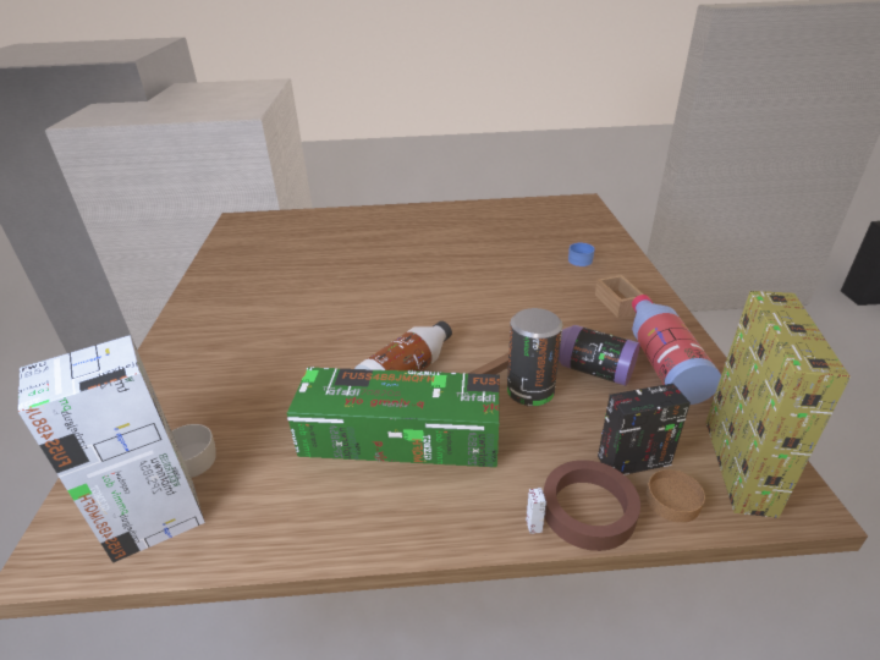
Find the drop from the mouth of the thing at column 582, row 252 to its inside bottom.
about 2.0 cm
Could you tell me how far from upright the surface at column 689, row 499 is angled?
about 90 deg
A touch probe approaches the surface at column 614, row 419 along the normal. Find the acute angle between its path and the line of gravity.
about 90 deg
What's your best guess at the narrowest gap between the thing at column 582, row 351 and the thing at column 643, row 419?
about 9.6 cm
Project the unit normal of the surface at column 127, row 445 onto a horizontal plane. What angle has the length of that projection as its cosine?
about 0 deg
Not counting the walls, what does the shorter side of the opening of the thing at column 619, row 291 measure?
about 3.7 cm
